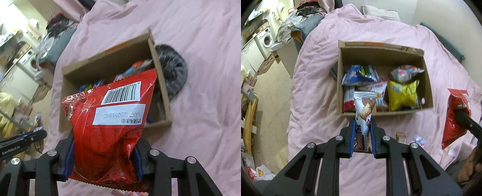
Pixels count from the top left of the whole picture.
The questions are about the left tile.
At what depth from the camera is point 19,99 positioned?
1.87 m

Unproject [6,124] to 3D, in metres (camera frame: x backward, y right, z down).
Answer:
(-1.393, -1.753, 0.436)

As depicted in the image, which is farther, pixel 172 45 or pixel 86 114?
pixel 172 45

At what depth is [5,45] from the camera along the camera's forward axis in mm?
1954

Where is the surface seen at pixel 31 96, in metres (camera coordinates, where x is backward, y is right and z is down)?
(-2.236, -1.873, -0.029)

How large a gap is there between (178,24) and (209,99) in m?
0.41

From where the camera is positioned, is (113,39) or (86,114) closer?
(86,114)

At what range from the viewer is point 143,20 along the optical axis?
703mm

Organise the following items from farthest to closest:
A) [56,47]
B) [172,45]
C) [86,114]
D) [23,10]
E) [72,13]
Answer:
[23,10] > [72,13] > [56,47] > [172,45] > [86,114]

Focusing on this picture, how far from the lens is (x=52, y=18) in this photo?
941 millimetres

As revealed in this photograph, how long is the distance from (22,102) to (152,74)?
2593 millimetres

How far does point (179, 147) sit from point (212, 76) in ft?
0.67

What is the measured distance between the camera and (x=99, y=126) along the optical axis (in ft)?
0.29

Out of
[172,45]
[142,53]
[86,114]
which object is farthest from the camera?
[172,45]

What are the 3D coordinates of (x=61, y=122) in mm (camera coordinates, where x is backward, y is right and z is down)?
(-329, -164, 70)

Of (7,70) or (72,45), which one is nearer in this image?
(72,45)

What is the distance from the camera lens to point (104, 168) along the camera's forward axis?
84mm

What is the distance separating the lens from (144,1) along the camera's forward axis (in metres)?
0.86

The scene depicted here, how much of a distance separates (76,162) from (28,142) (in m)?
0.13

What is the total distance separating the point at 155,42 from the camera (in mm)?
490

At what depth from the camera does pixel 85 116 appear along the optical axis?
97 millimetres

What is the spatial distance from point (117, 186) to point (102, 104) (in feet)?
0.22

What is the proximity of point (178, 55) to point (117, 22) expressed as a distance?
0.69 meters
